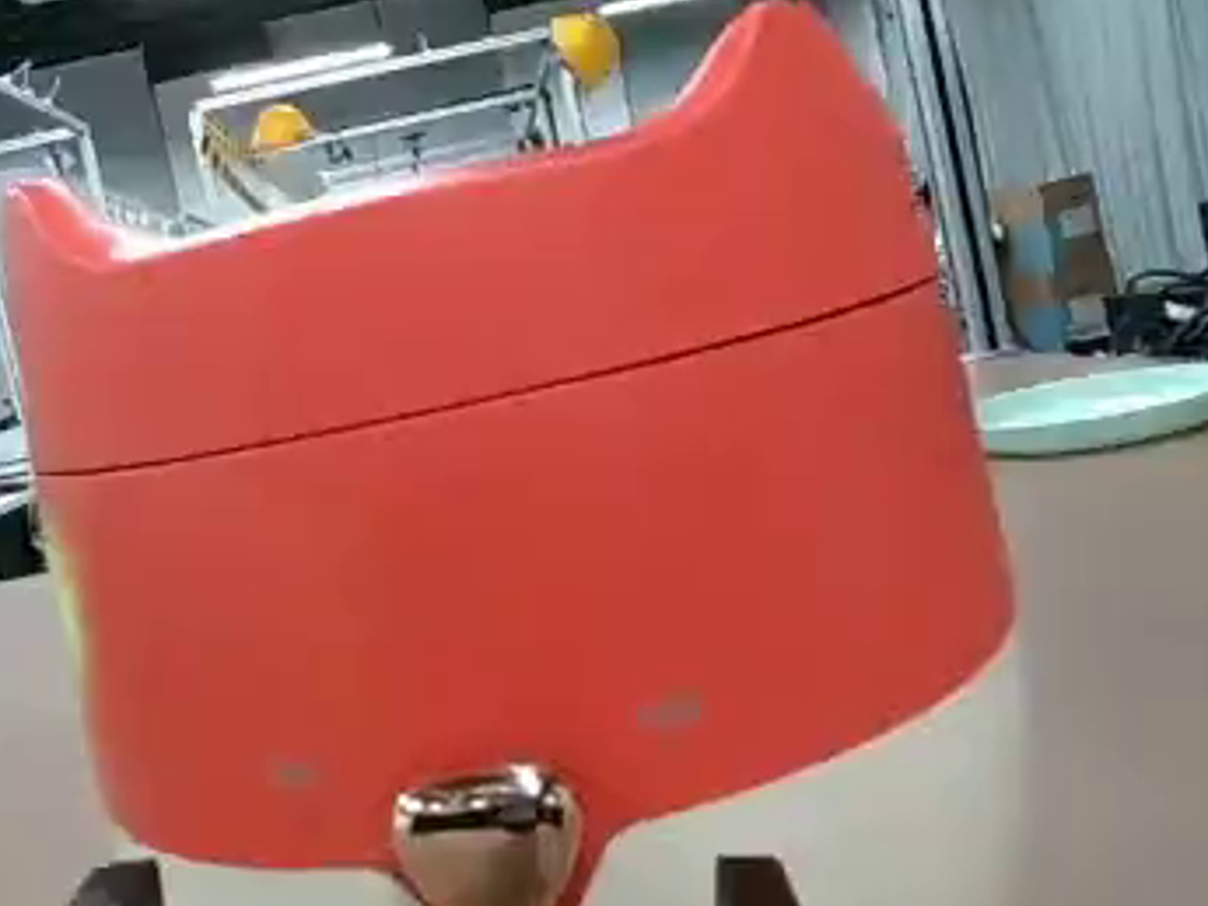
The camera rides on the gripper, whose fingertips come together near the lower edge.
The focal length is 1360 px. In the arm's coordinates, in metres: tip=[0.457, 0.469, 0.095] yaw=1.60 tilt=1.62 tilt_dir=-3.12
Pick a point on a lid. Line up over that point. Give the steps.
Lid: pixel (747, 211)
Where the gripper would land: below the picture
Gap right in the picture ≈ 0.055 m
Gap up in the picture ≈ 0.037 m
Picture right, in the arm's axes = (cos(yaw), sin(yaw)) = (cos(1.60), sin(1.60)) = (-0.029, 1.000)
Picture up, in the arm's axes = (-sin(yaw), cos(yaw)) = (-1.000, -0.029)
Move = gap right × picture right + gap up × picture up = 0.055 × (-0.029, 1.000) + 0.037 × (-1.000, -0.029) = (-0.039, 0.054) m
Goal = tip + move = (0.457, 0.469) + (-0.039, 0.054) = (0.418, 0.523) m
Length of the move = √((-0.039)² + 0.054²) = 0.067 m
Lined up already (within 0.02 m)? 0.067 ≥ 0.02, so no
